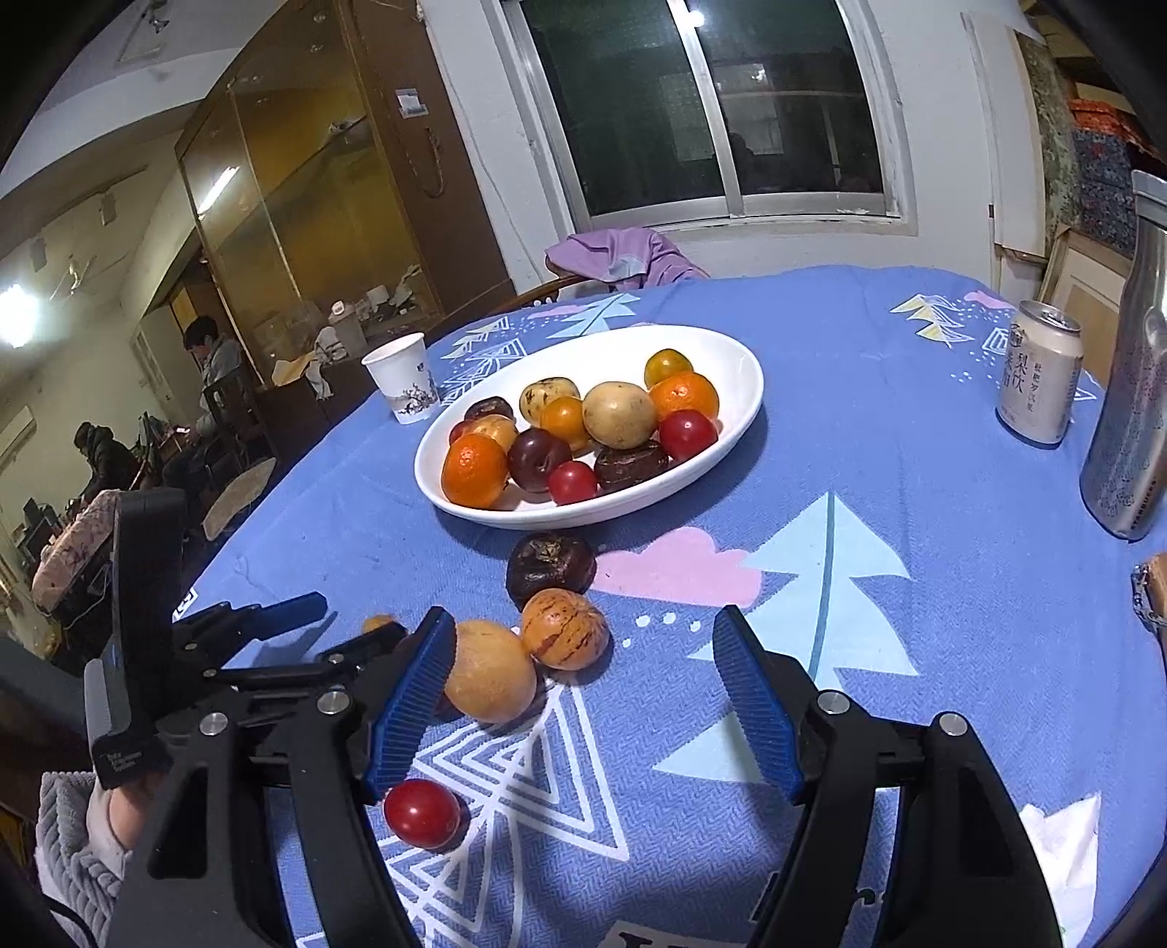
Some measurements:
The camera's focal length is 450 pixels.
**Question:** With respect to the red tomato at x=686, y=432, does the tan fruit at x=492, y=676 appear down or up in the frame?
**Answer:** down

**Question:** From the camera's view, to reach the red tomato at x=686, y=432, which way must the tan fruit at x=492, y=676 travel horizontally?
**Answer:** right

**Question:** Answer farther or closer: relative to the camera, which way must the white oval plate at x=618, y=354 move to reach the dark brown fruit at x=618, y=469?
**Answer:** closer

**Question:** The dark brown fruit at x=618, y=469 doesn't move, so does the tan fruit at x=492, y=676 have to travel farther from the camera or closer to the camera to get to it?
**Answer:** farther

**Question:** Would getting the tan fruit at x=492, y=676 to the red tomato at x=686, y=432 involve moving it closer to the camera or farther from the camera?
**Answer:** farther

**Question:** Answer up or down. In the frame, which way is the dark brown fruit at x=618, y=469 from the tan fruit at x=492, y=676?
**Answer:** up

